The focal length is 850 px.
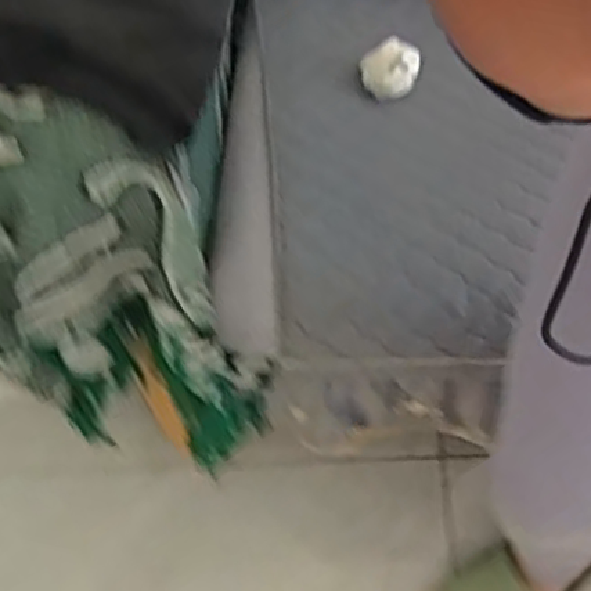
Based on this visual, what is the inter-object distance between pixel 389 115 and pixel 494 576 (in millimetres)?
588

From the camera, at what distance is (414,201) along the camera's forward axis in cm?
87.4

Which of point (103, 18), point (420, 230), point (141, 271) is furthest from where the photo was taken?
point (420, 230)

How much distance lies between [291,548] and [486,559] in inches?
9.92

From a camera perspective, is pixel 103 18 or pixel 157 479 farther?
pixel 157 479

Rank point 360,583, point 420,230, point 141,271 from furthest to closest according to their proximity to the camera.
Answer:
point 360,583 > point 420,230 > point 141,271

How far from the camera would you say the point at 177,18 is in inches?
27.63

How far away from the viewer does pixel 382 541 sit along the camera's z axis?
112.2 centimetres

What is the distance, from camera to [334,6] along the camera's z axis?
1075 millimetres

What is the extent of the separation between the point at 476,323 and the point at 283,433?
451 millimetres

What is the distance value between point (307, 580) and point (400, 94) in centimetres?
61.7

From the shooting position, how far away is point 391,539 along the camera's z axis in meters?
1.124

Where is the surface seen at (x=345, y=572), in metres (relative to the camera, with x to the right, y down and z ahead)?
(0.065, 0.354, 1.104)

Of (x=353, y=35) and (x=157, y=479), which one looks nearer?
(x=353, y=35)

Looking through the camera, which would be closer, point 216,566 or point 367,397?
point 367,397

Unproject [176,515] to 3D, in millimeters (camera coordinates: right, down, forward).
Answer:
(-155, 290, 1156)

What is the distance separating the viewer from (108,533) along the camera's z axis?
3.747 ft

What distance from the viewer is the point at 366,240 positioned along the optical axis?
0.849 m

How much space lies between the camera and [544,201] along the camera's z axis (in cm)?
85.7

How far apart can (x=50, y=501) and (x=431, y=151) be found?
26.60 inches

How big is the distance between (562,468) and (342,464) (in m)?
0.603

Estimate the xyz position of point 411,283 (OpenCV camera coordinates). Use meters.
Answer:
(0.114, -0.012, 0.829)

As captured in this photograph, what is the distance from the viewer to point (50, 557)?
1.121m
